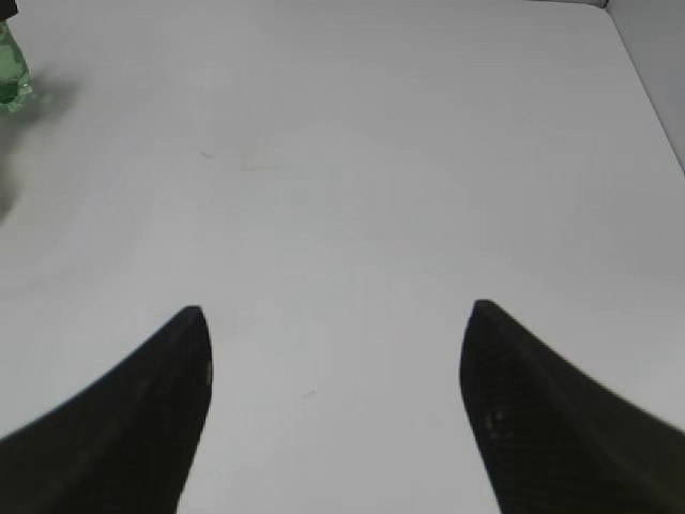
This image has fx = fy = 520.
> the depth at pixel (622, 262)? A rough figure will do.
0.39m
> If you measured from the camera, would pixel (655, 111) or pixel (218, 395) be closer?
pixel (218, 395)
> Seen from the camera, which is farther off, pixel (324, 60) or pixel (462, 286)?
pixel (324, 60)
> Report the depth value at pixel (134, 215). A rough figure will do.
0.40m
> Estimate the distance from the camera to pixel (304, 222). A rough figure will do.
0.40m
> Estimate the distance that separates pixel (134, 215) and pixel (218, 395). A rough figure will do.
0.16m
